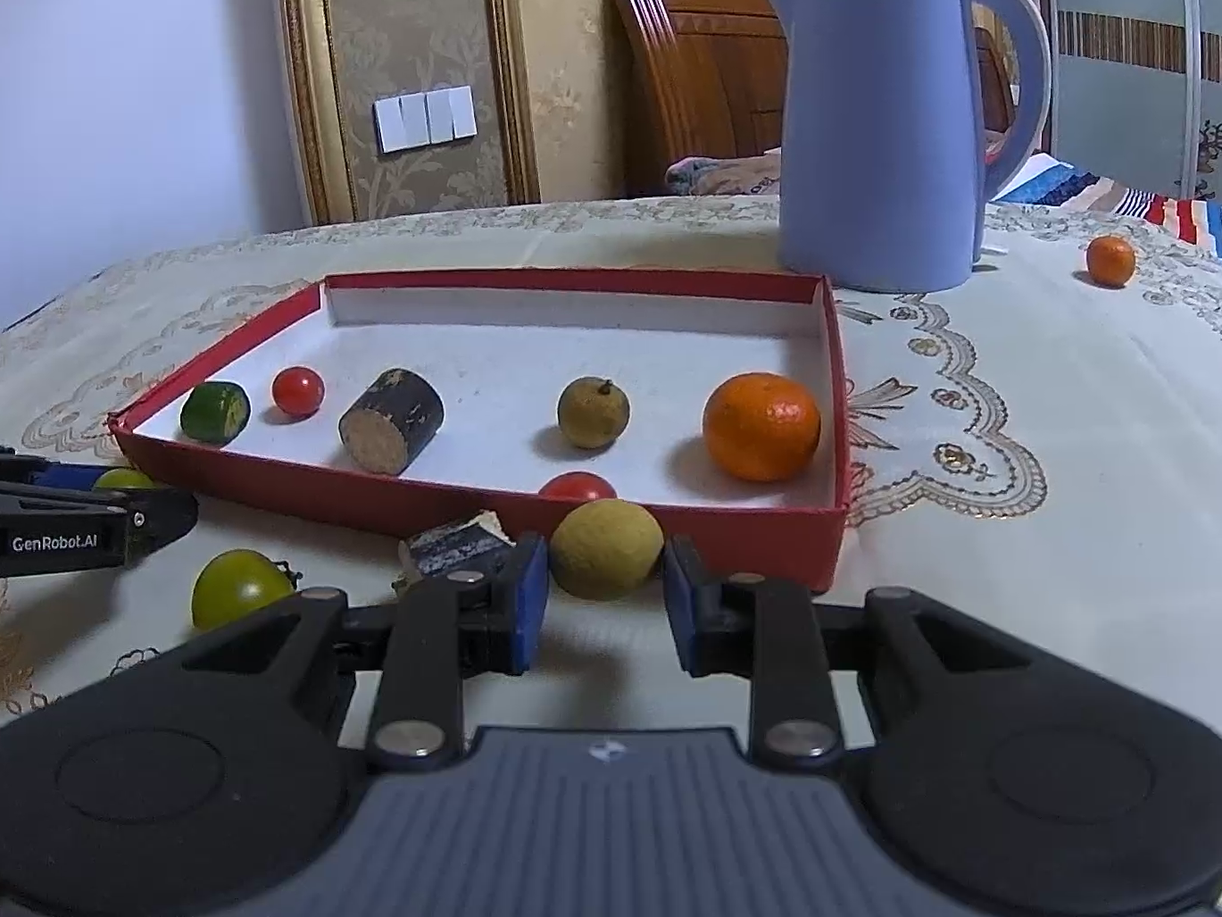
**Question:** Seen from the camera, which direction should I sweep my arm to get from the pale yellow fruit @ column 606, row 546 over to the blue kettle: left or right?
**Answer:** right

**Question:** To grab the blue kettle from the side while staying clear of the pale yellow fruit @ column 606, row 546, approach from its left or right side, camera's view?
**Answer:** right

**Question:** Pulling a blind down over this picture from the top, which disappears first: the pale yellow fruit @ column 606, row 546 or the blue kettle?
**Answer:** the blue kettle

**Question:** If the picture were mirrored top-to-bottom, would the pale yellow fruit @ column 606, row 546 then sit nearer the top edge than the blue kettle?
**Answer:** yes

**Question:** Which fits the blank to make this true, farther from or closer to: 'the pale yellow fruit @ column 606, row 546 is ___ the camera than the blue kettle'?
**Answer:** closer to

